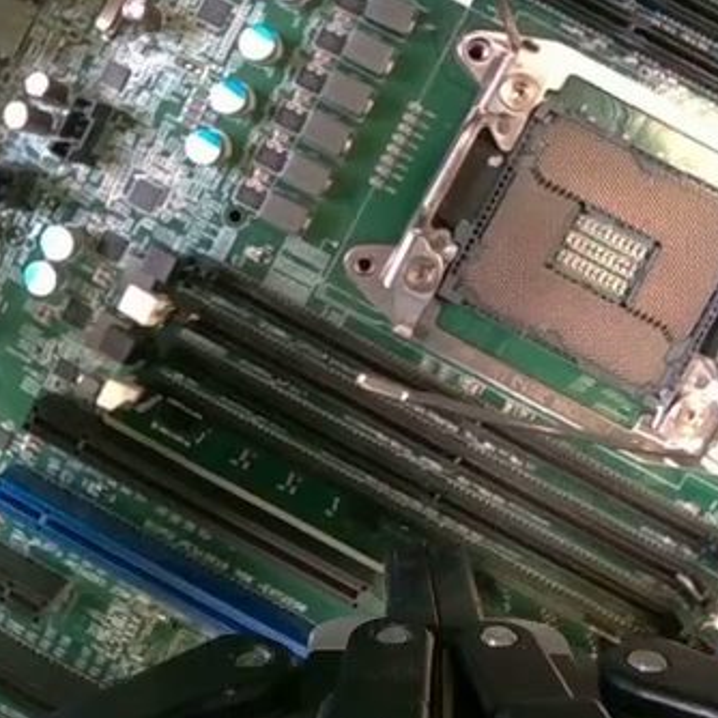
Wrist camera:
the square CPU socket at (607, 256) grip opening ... 5.8 centimetres.
